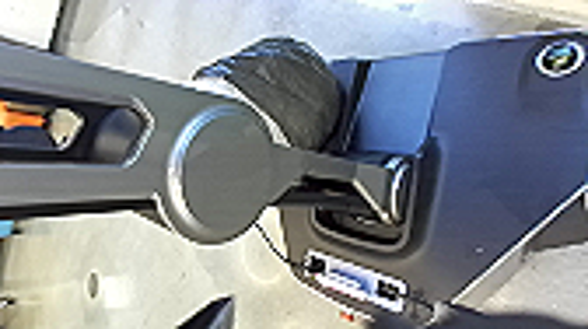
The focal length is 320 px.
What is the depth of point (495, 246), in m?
0.46
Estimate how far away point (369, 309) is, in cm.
57.2
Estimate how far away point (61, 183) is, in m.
0.19
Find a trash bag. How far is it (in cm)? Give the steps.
Pixel: (278, 71)
Endpoints: (240, 53), (334, 120)
Span in the image = sqrt((334 - 240)^2 + (120 - 53)^2) = 115 px
Physical span: about 21.2 cm
Distance from the camera = focal length * physical span / span in the image = 320 * 21.2 / 115 = 59.0 cm
